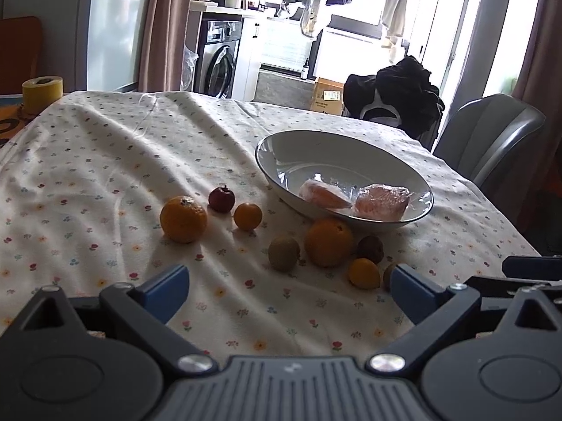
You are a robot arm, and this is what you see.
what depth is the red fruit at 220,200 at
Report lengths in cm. Around 30.2 cm.
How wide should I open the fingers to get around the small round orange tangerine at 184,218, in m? 0.039 m
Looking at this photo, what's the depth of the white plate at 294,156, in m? Around 0.412 m.
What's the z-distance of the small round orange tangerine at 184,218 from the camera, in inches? Maybe 9.8 in.
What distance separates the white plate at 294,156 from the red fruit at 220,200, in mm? Approximately 140 mm.
